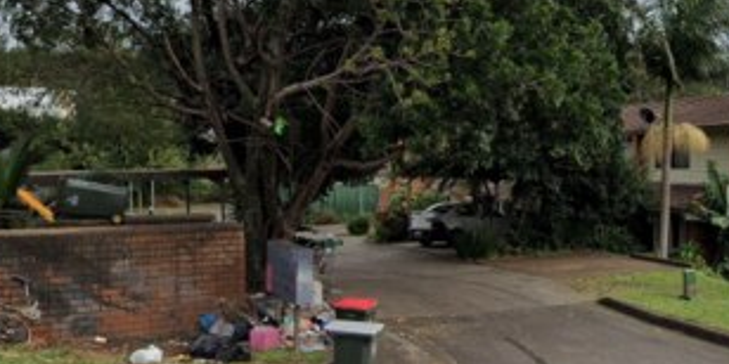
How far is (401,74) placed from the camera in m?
14.0

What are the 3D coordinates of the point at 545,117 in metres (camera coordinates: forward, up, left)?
(19.62, 1.43, -3.96)

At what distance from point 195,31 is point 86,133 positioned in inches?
494

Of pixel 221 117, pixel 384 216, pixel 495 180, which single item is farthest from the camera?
pixel 384 216

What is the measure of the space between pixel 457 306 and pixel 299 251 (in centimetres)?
437

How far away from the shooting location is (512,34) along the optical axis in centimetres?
1412

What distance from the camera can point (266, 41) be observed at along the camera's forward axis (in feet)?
50.9

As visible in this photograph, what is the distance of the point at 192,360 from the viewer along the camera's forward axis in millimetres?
10290

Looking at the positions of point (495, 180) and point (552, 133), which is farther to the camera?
point (495, 180)

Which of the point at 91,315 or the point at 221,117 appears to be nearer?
the point at 91,315

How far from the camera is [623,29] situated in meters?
20.7

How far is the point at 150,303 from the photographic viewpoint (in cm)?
1150

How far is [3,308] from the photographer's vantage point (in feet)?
34.2

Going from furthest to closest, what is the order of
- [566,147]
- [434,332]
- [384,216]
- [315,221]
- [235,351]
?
[315,221] → [384,216] → [566,147] → [434,332] → [235,351]

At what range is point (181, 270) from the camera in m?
11.8

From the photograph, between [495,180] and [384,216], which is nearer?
[495,180]

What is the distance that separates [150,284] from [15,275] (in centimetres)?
152

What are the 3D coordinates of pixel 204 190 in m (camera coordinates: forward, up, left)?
(40.38, -0.41, 6.66)

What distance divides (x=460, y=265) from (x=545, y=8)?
8.87 m

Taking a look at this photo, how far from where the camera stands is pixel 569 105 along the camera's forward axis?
52.6ft

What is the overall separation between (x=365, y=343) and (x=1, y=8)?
10.0 m

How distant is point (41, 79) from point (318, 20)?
26.0 ft

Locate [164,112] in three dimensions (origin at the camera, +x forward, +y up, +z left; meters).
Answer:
(19.38, 1.38, 3.96)
